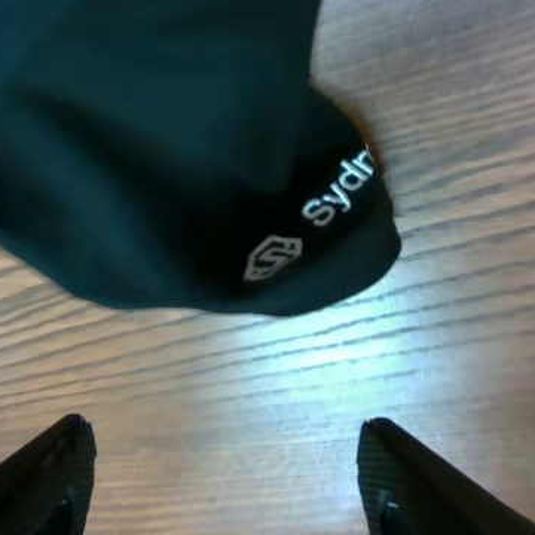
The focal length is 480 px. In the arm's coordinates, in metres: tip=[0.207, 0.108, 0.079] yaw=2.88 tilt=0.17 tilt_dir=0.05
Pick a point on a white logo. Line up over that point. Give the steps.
White logo: at (277, 251)
Where the gripper would land: (257, 289)
Offset right in the image ≈ 0.006 m
Offset up in the image ≈ 0.010 m
Image right, in the arm's axes = (cos(yaw), sin(yaw)) = (cos(2.88), sin(2.88)) = (-0.966, 0.259)
Image up, in the arm's axes = (-sin(yaw), cos(yaw)) = (-0.259, -0.966)
Move = offset right · image right + offset up · image up = 0.006 · (-0.966, 0.259) + 0.010 · (-0.259, -0.966) = (-0.008, -0.008) m
Target = tip + move = (0.207, 0.108) + (-0.008, -0.008) = (0.199, 0.100) m
Length of the move = √((-0.008)² + (-0.008)²) = 0.011 m
Lined up before moving (within 0.02 m)? 0.011 < 0.02, so yes
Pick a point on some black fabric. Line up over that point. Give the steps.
Black fabric: at (104, 131)
Where the gripper would land: (257, 289)
Offset right in the image ≈ -0.054 m
Offset up in the image ≈ 0.040 m
Image right, in the arm's axes = (cos(yaw), sin(yaw)) = (cos(2.88), sin(2.88)) = (-0.966, 0.259)
Image up, in the arm's axes = (-sin(yaw), cos(yaw)) = (-0.259, -0.966)
Move = offset right · image right + offset up · image up = -0.054 · (-0.966, 0.259) + 0.040 · (-0.259, -0.966) = (0.042, -0.053) m
Target = tip + move = (0.207, 0.108) + (0.042, -0.053) = (0.249, 0.055) m
Length of the move = √(0.042² + (-0.053)²) = 0.068 m
Lined up before moving (within 0.02 m)? 0.068 ≥ 0.02, so no
